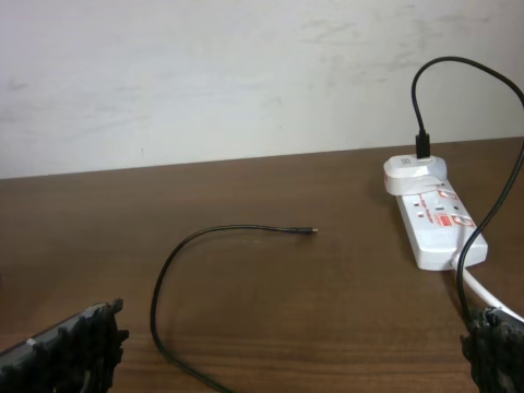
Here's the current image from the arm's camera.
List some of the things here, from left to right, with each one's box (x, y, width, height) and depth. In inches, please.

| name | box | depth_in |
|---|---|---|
| white charger plug | [384, 155, 104, 116] | 14.3 |
| white power strip | [397, 180, 91, 91] | 14.3 |

